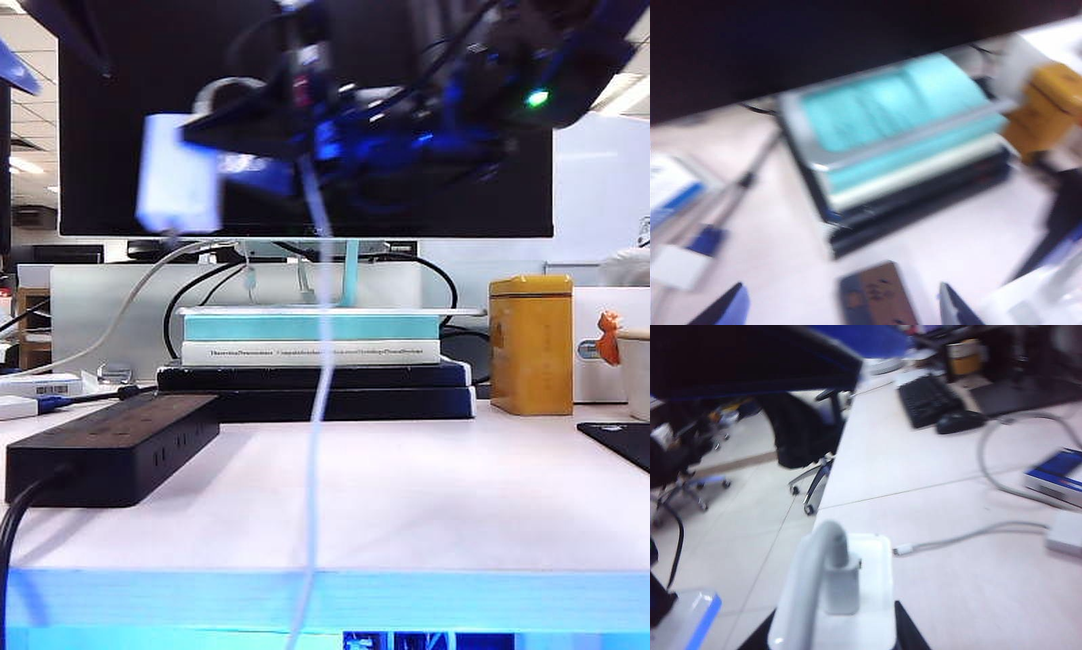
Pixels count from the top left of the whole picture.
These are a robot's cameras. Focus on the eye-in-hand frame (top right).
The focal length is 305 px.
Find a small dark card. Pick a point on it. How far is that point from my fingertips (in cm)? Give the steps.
Where the fingertips would meet: pixel (841, 286), depth ≈ 9.5 cm
Small dark card: pixel (877, 295), depth ≈ 32.7 cm
Ahead = object depth - fingertip depth = 32.7 - 9.5 = 23.2 cm
Right of the fingertips ≈ 1.5 cm
Down from the fingertips ≈ 10.2 cm
Straight-line distance = √(ahead² + right² + down²) = √(23.2² + 1.5² + 10.2²) = 25.4 cm
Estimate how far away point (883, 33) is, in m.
0.29
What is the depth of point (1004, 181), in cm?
45.7
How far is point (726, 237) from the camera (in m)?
0.38
